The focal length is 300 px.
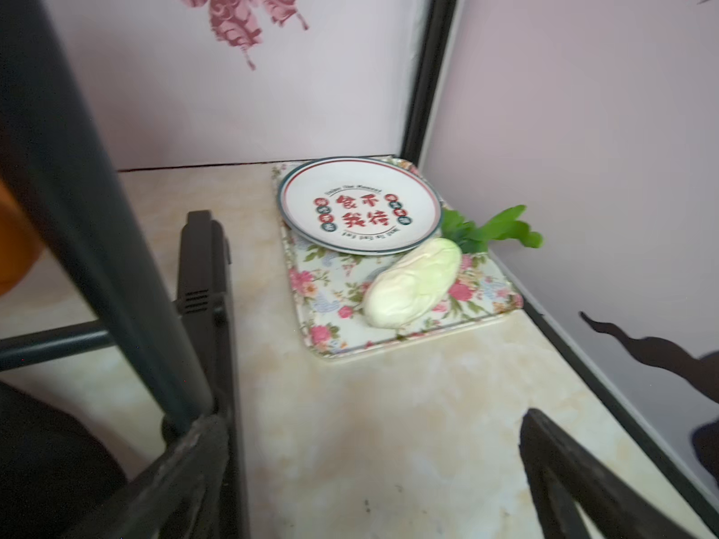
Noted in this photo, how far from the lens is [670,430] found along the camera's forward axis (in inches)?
10.88

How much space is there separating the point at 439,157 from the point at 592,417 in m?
0.40

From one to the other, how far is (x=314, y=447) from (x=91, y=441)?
139 millimetres

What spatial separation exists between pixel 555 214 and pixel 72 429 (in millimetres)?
462

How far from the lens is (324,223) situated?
371mm

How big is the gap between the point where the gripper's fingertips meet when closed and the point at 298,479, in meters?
0.14

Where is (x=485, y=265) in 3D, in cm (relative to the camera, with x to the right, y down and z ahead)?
(15.2, -0.6, 35.6)

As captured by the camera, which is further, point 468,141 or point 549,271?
point 468,141

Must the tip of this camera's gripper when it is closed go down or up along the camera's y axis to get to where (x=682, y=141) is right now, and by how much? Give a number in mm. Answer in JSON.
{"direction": "up", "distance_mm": 144}

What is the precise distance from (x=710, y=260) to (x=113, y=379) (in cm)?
46.7

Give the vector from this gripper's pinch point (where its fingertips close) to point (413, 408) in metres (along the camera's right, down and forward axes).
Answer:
(0.037, 0.053, 0.141)

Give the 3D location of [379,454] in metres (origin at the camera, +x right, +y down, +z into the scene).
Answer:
(0.015, 0.120, 0.214)

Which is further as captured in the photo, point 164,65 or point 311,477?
point 164,65

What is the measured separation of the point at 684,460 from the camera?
0.885 ft

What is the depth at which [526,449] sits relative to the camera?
0.09 meters

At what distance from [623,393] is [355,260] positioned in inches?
12.31

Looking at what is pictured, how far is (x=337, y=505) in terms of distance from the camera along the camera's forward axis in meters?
0.19

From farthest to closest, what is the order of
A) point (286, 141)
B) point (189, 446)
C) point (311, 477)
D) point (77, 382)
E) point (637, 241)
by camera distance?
point (286, 141)
point (637, 241)
point (77, 382)
point (311, 477)
point (189, 446)

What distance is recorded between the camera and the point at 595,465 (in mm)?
70

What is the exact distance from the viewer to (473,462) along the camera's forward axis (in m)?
0.22

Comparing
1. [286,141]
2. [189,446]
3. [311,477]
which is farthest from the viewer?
[286,141]

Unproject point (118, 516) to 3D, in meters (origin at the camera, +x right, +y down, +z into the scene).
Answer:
(-0.048, 0.046, 0.065)

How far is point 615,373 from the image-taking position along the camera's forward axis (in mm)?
313

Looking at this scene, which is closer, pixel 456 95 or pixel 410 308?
pixel 410 308

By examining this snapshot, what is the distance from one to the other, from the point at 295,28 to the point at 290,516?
521mm

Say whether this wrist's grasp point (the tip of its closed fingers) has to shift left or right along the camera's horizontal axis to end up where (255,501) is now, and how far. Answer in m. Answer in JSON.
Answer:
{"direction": "left", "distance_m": 0.067}

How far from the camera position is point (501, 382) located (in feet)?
0.86
